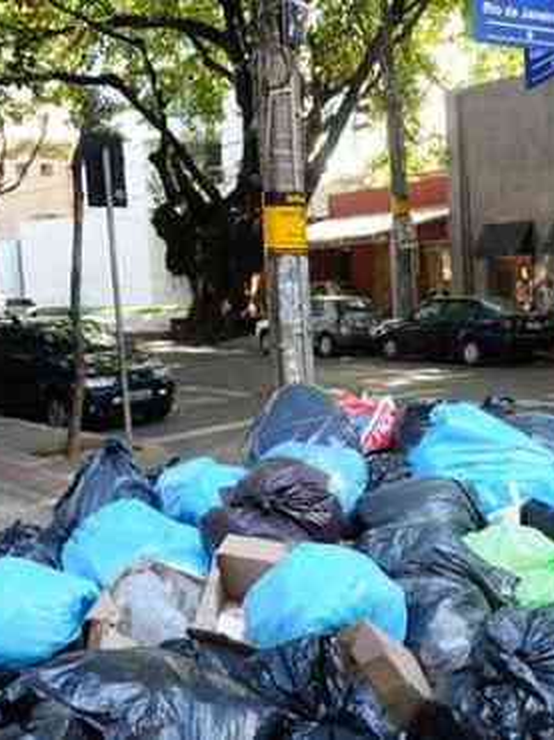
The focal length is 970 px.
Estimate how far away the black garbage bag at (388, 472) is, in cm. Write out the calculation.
Edges: (368, 486), (410, 472)
True span ~ 22.2 cm
Apparent span = sqrt((410 - 368)**2 + (486 - 472)**2) = 44 px
Depth = focal length * true span / apparent span = 970 * 22.2 / 44 = 489.4 cm
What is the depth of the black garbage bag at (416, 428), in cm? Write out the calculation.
Edges: (426, 399), (399, 450)
True span ~ 30.5 cm
Apparent span = sqrt((426 - 399)**2 + (450 - 399)**2) = 58 px
Depth = focal length * true span / apparent span = 970 * 30.5 / 58 = 510.1 cm
